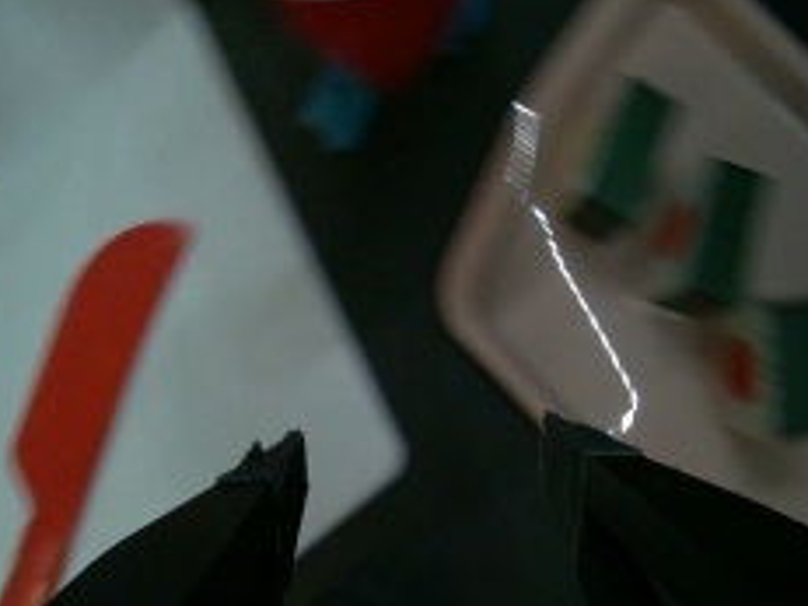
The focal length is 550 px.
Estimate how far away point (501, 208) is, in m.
0.224
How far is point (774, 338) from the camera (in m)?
0.191
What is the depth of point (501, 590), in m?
0.233
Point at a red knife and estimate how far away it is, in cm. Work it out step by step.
Position in the image: (64, 429)
Opposite edges: (16, 456), (88, 482)
Size in the image = sqrt((88 - 16)^2 + (482 - 456)^2) = 77 px
Real size ≈ 3.5 cm
Distance = focal length * real size / size in the image = 550 * 3.5 / 77 = 25.0 cm
